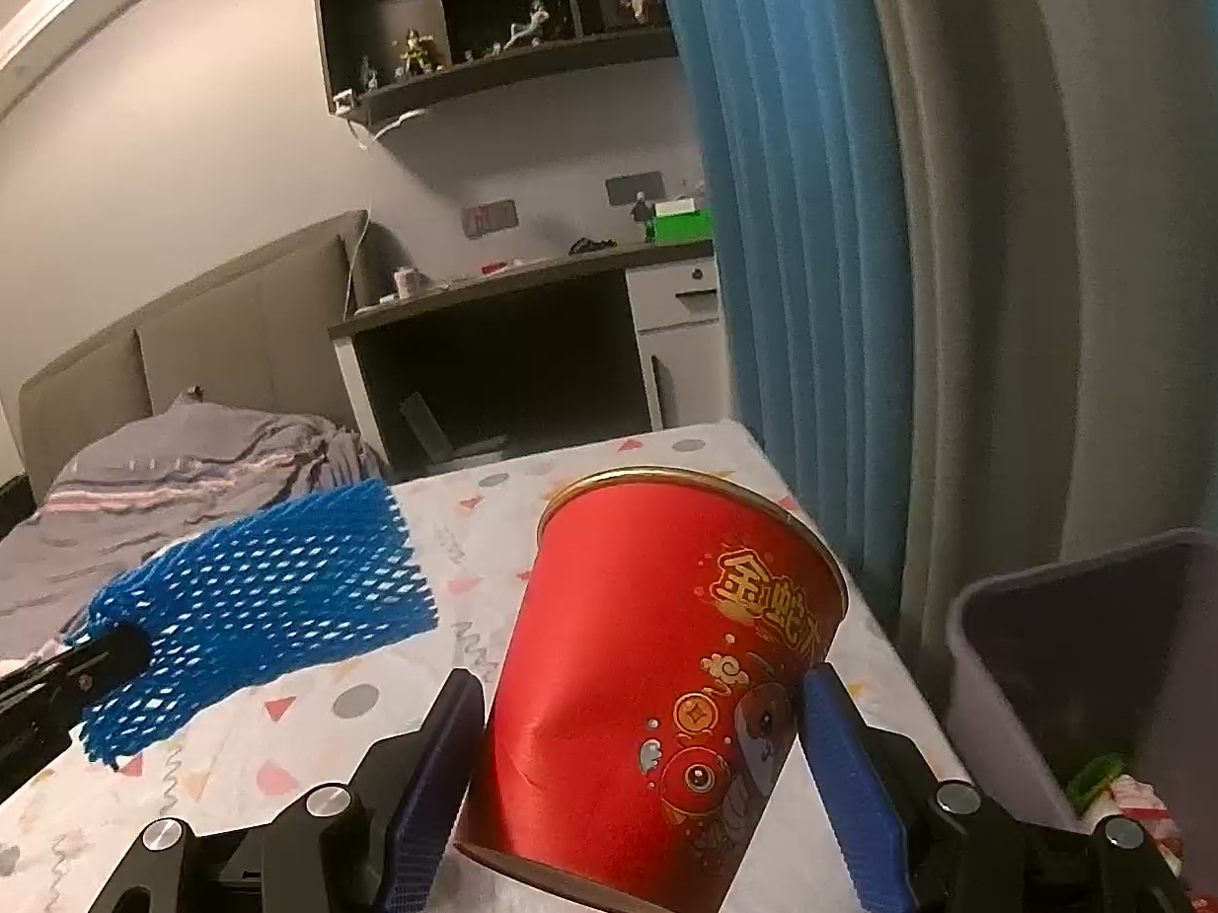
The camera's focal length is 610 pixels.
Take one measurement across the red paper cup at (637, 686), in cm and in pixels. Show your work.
Real size ≈ 5.7 cm
Edges: (511, 638), (792, 746)
Apparent size = √((792 - 511)² + (746 - 638)²) = 301 px
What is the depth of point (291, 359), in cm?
149.9
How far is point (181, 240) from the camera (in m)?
1.48
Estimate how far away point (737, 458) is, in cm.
54.0
